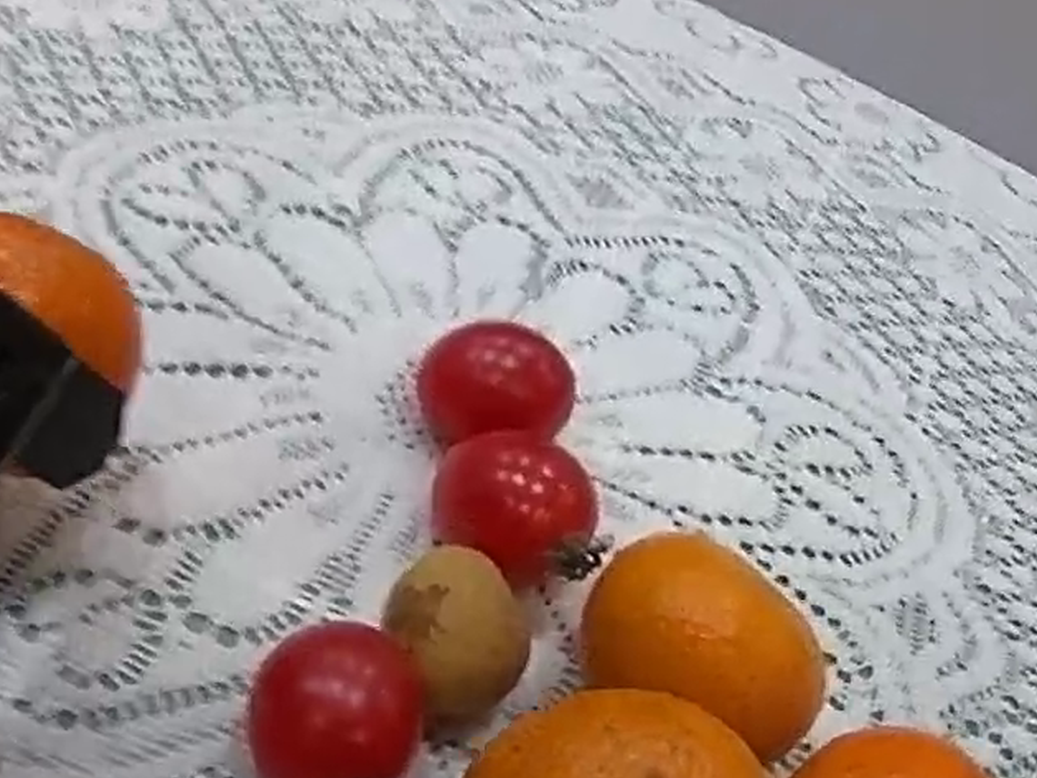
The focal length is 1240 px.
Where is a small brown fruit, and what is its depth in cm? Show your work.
Position in the image: (459, 620)
Opposite edges: (412, 655), (520, 602)
Size in the image = sqrt((520 - 412)^2 + (655 - 602)^2) = 120 px
Real size: about 2.0 cm
Distance from the camera = focal length * real size / size in the image = 1240 * 2.0 / 120 = 20.7 cm
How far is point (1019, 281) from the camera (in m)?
0.410
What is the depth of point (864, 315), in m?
0.356
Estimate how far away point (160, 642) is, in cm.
20.4
